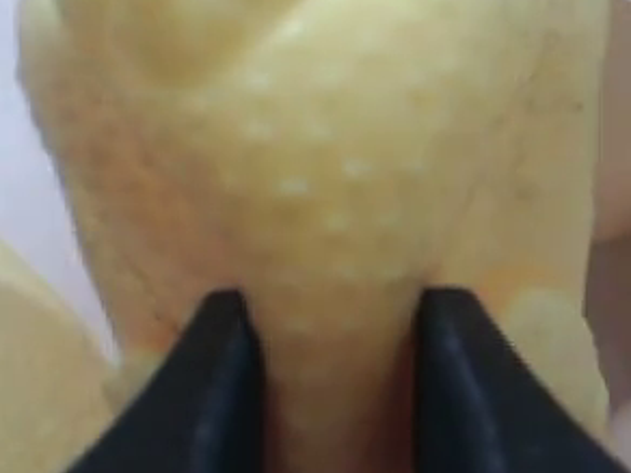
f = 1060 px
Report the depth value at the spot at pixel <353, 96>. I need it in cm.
10.1 cm.
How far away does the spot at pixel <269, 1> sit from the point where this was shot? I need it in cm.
10.1 cm.
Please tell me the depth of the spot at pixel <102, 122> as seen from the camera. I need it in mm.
112 mm.
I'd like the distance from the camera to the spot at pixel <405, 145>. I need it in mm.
103 mm.
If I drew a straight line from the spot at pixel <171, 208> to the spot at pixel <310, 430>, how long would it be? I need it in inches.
1.1 in.
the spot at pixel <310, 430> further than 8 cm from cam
Yes.
